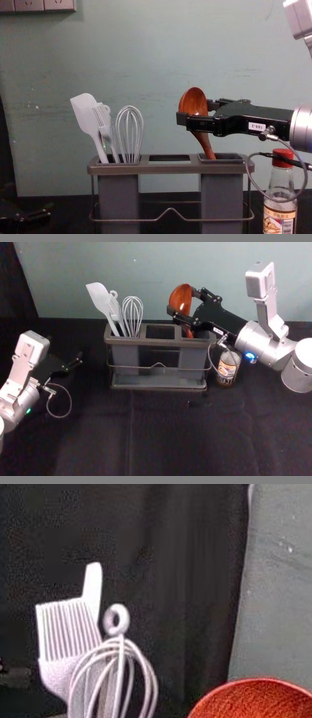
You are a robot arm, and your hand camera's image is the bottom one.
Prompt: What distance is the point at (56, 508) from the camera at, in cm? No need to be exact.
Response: Approximately 84 centimetres

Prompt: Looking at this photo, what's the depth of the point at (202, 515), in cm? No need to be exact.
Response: Approximately 91 centimetres

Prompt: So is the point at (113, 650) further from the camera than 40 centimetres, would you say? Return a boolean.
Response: False

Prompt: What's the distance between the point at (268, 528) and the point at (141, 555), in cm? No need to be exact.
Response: Approximately 26 centimetres

